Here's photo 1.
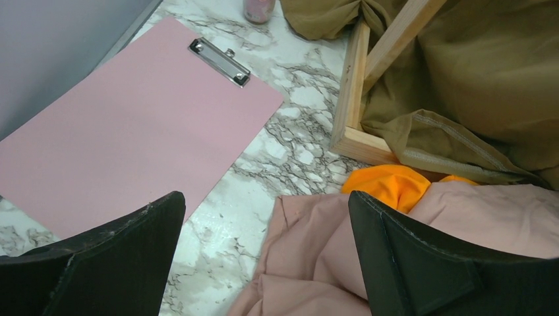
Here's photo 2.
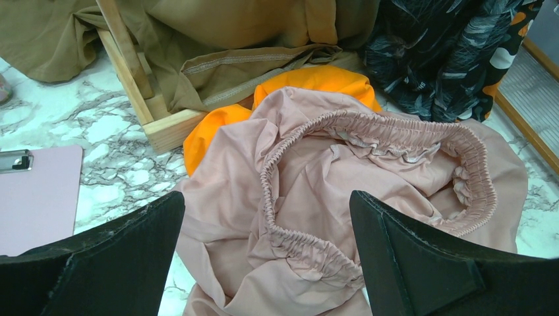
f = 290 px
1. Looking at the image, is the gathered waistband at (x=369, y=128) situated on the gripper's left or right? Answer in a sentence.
Pretty sure it's right.
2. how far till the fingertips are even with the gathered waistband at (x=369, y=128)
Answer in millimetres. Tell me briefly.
128mm forward.
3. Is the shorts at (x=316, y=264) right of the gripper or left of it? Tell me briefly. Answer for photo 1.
From what I can see, right.
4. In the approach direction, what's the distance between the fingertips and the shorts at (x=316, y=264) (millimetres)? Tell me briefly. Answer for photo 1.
Roughly 35mm ahead of the tips.
